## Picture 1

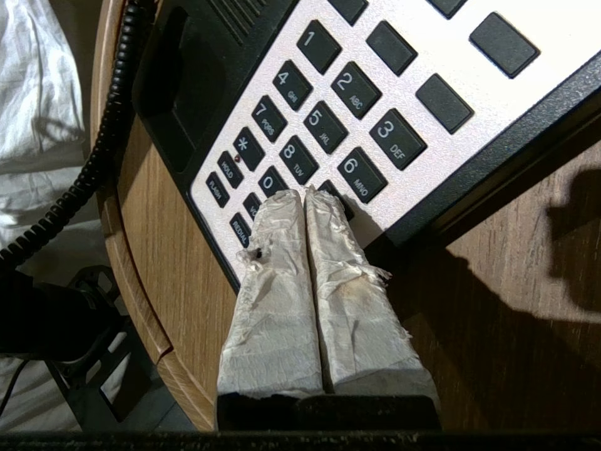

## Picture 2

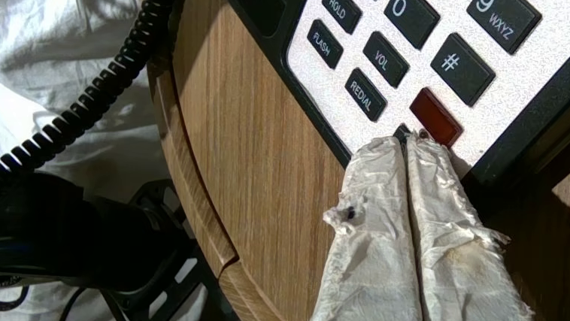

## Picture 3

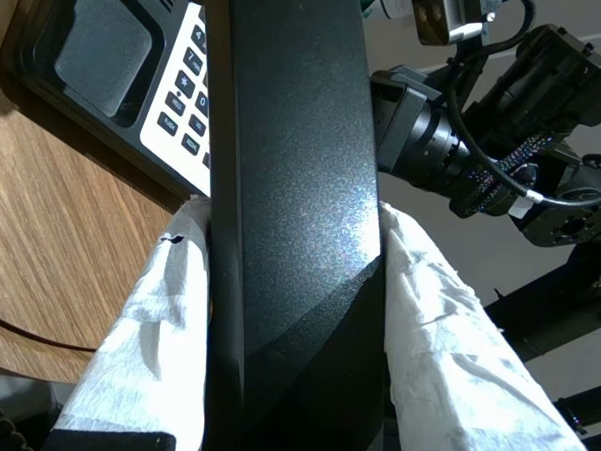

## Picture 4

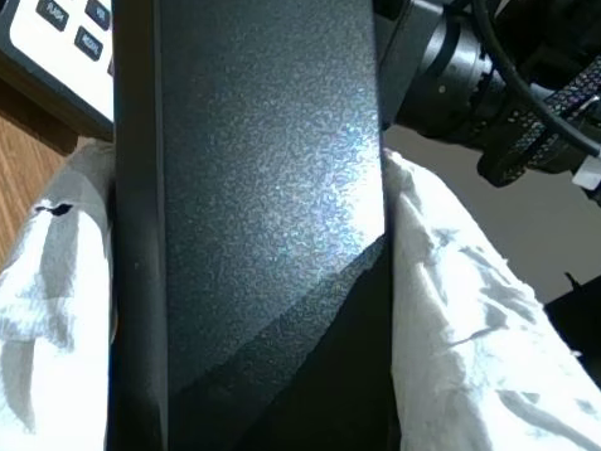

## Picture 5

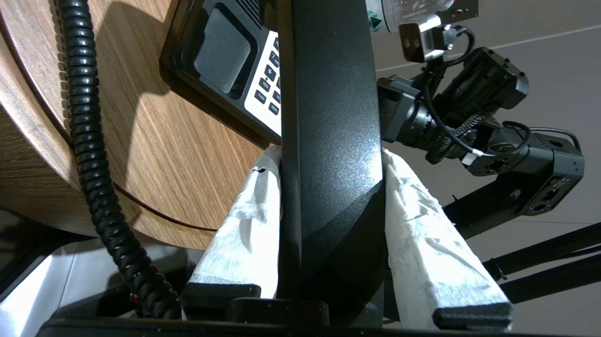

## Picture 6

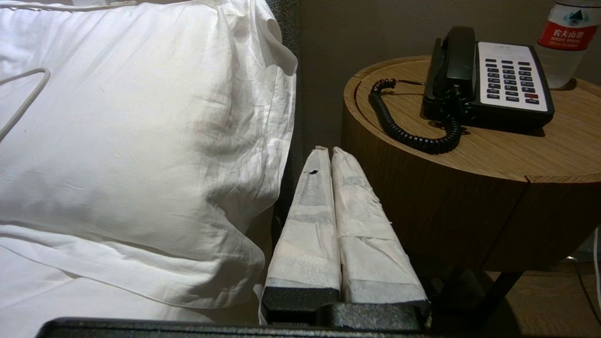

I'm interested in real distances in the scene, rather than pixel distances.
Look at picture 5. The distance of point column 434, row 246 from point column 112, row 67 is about 22.2 cm.
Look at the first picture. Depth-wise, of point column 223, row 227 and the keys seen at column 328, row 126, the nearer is the keys seen at column 328, row 126.
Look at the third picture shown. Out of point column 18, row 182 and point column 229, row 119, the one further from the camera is point column 18, row 182.
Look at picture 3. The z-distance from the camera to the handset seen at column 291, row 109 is 9.9 cm.
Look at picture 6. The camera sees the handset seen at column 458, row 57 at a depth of 43.6 cm.
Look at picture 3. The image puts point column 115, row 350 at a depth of 7.1 cm.
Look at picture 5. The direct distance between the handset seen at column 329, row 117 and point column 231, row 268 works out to 5.5 cm.
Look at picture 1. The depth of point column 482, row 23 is 10.3 cm.
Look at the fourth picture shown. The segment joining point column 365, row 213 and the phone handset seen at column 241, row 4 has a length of 2.9 cm.
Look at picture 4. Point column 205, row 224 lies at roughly 9.3 cm from the camera.
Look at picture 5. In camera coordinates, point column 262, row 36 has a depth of 26.9 cm.
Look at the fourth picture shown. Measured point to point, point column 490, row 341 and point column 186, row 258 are 3.3 cm apart.
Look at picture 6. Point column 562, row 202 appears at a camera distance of 32.6 cm.
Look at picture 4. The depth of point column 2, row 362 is 7.4 cm.
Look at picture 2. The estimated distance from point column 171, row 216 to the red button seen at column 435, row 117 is 45.1 cm.
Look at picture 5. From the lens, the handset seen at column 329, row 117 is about 9.7 cm away.
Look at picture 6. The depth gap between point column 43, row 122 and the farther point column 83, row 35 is 8.0 cm.
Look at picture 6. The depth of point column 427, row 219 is 40.0 cm.
